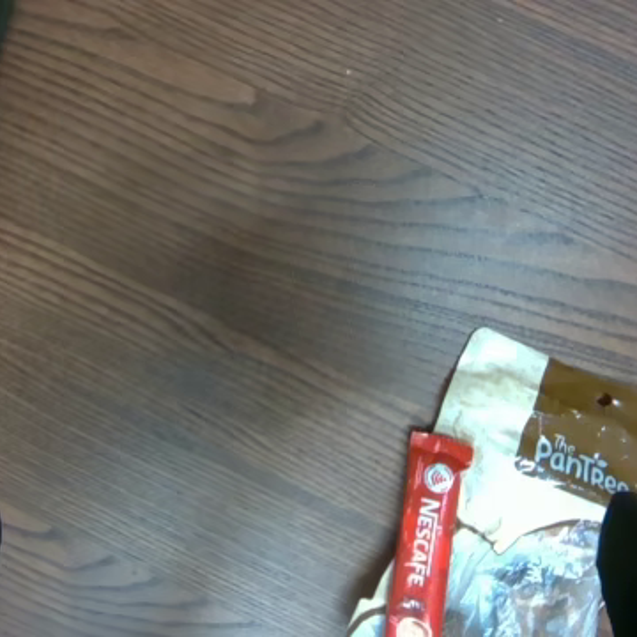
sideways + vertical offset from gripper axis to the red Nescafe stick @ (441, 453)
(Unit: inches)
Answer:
right by 3.1in; down by 5.0in
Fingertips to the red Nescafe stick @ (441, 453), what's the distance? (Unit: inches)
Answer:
9.1in
